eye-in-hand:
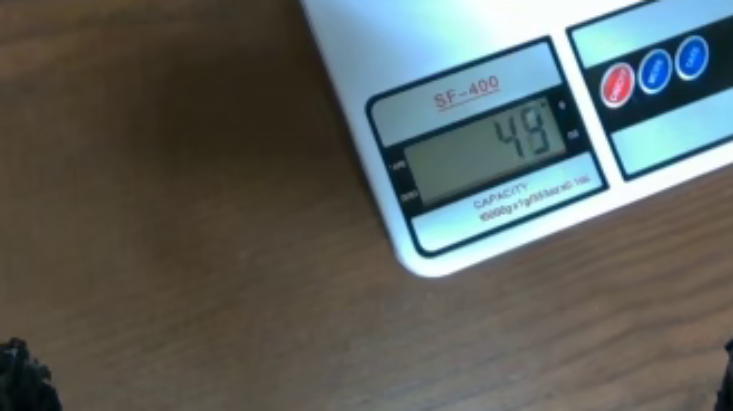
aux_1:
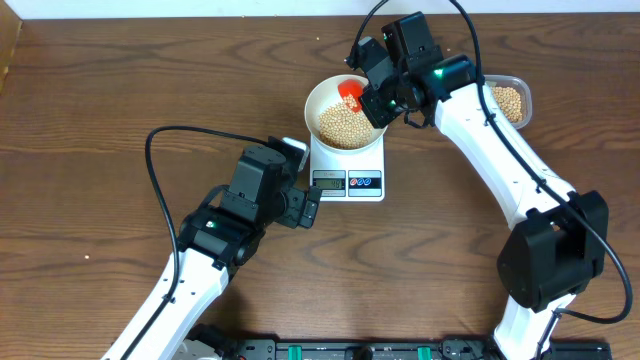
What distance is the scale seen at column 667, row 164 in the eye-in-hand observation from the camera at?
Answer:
240 millimeters.
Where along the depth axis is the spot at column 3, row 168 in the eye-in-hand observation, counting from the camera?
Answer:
251 millimeters.
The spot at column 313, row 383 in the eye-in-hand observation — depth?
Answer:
243 millimeters.
